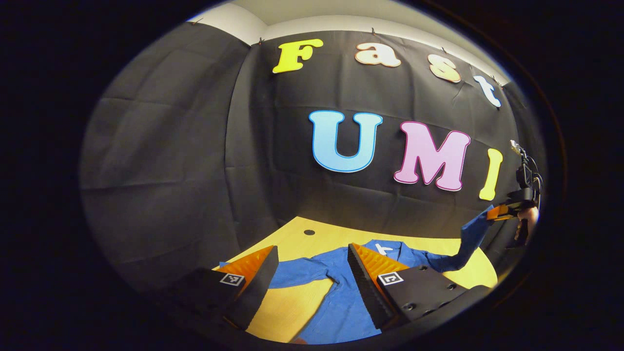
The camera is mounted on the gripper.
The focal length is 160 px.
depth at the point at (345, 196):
71.6 centimetres
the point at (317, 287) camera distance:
36.5 centimetres
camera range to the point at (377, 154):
62.8 centimetres
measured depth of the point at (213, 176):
63.6 centimetres
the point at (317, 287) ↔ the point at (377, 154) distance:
62.2 centimetres
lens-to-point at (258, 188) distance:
79.2 centimetres
